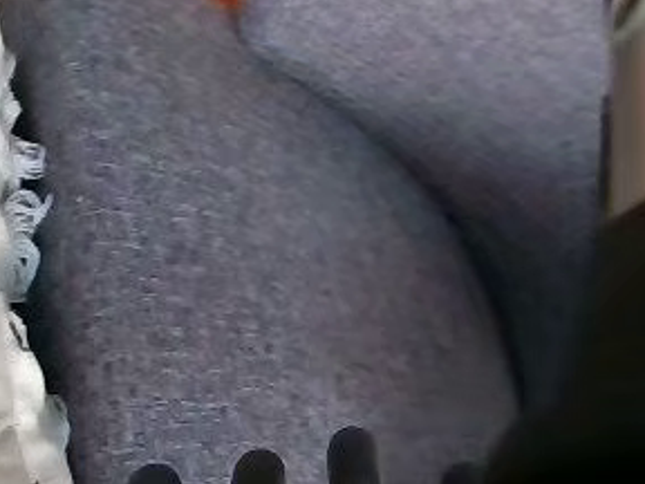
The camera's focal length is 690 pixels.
Query: Which of the point at (234,126) and the point at (54,256) is at the greater distance from the camera?
Result: point at (234,126)
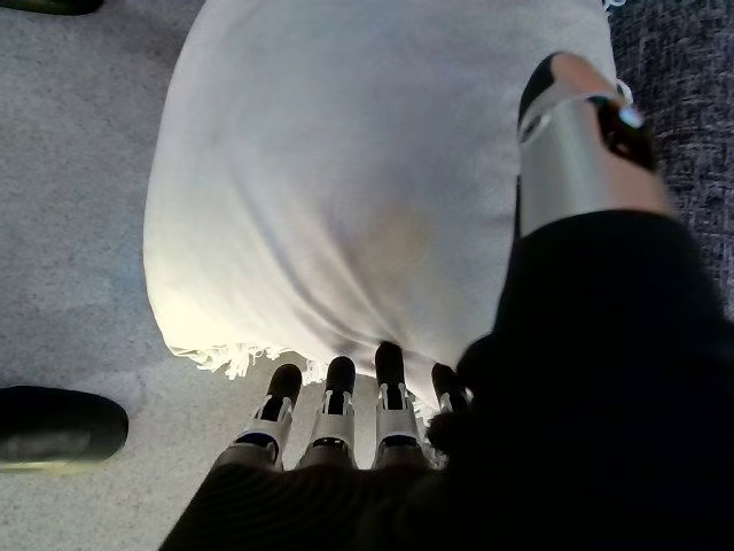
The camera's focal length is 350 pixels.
Query: Which of the point at (678,123) and the point at (44,323) is at the greater distance from the camera?
Result: point at (44,323)
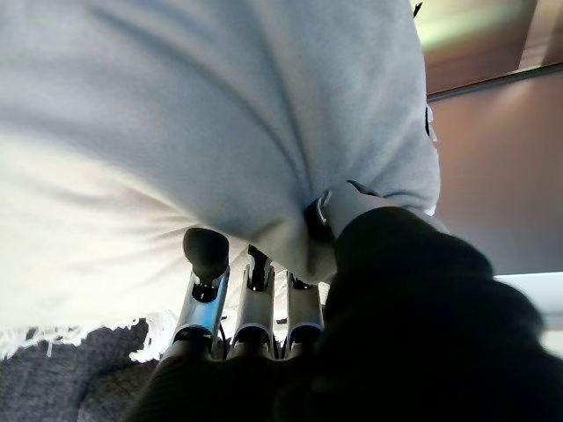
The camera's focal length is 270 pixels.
Query: Which of the point at (142,243) and the cushion at (175,115) is at the greater distance from the camera?
Result: point at (142,243)
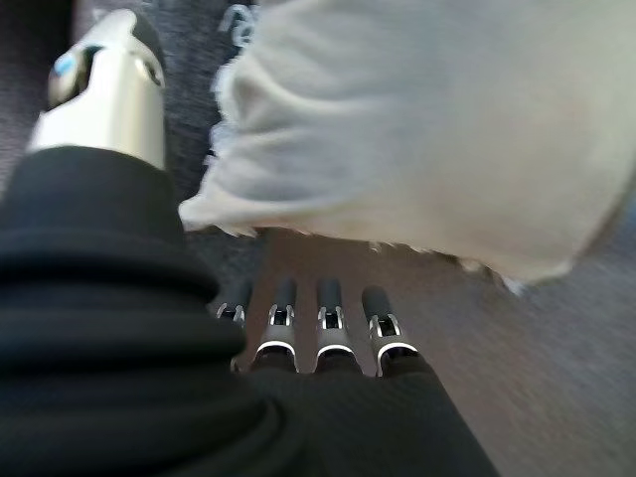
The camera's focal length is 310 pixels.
Query: Which of the point at (502,273) and the cushion at (417,130) is at the greater distance from the camera?
Result: point at (502,273)
